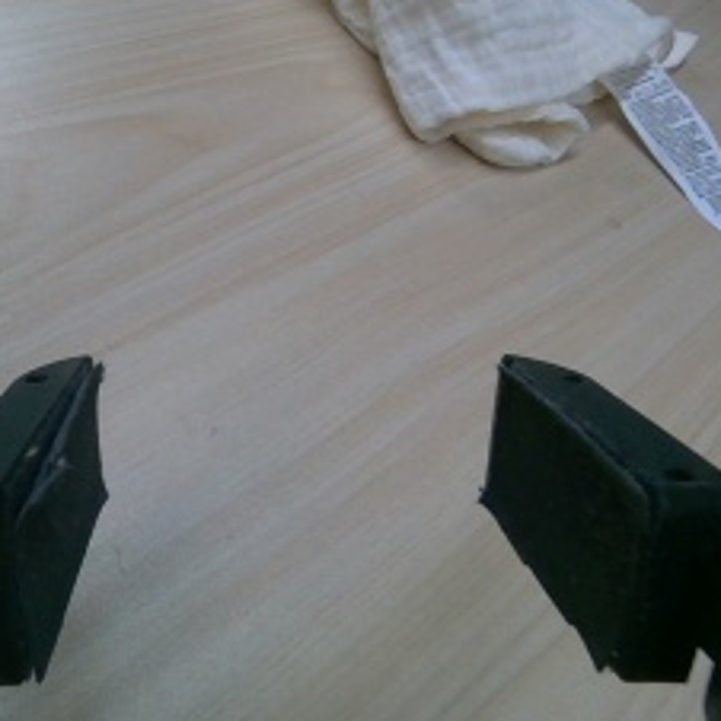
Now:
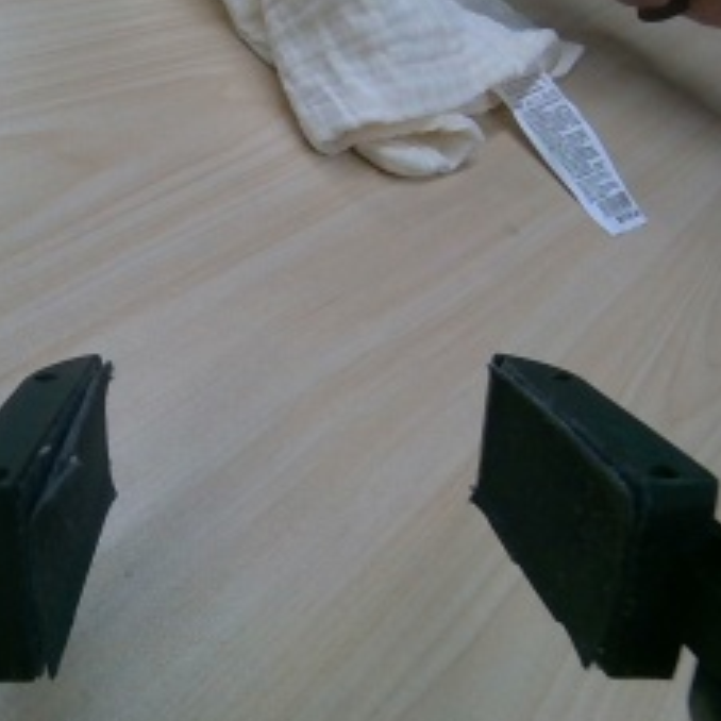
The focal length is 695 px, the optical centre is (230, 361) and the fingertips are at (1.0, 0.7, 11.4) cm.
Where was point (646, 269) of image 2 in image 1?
out of view
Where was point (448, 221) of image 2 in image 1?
[549, 213]
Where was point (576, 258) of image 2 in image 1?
[682, 254]
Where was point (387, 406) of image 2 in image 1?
[481, 395]
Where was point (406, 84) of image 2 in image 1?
[513, 72]
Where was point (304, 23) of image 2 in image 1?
[410, 10]
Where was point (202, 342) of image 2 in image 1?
[300, 323]
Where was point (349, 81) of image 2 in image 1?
[454, 68]
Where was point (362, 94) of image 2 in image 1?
[467, 81]
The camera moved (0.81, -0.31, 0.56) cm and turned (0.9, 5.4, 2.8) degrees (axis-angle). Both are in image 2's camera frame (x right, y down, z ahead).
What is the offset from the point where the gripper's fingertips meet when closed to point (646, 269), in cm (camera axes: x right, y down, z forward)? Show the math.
Match in image 1: out of view, so can't triangulate
Depth ≈ 26.1 cm
Right of the camera ≈ 15.8 cm
Down from the camera ≈ -3.5 cm
From the fingertips = (right, down, depth) - fingertips = (15.8, -3.5, 26.1) - (1.0, 0.7, 11.4) = (14.8, -4.2, 14.7) cm
Is that point where the fingertips would close? no
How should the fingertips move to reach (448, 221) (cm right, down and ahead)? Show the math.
Match in image 1: (549, 213)
Lens distortion: small, but the point shifts too little to triangulate reliably
Depth ≈ 24.2 cm
Right of the camera = (x - centre x) * depth / focal length = (448 - 230) * 24.2 / 695 = 7.6 cm
Down from the camera = (y - centre y) * depth / focal length = (221 - 361) * 24.2 / 695 = -4.9 cm
From the fingertips = (right, down, depth) - fingertips = (7.6, -4.9, 24.2) - (1.0, 0.7, 11.4) = (6.6, -5.6, 12.8) cm
Is that point where the fingertips would close? no
